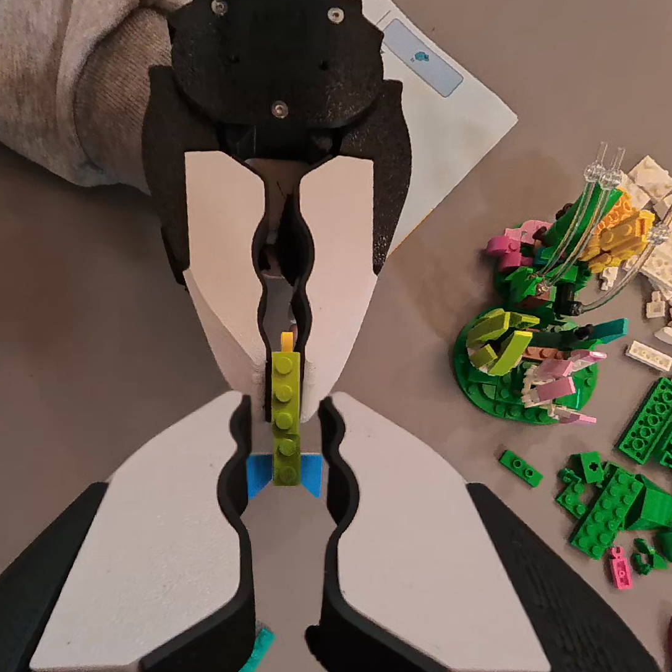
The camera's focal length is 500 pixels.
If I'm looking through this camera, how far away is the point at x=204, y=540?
roughly 3.0 inches
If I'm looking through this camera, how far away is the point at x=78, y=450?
roughly 9.7 inches
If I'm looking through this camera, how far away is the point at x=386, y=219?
roughly 7.2 inches
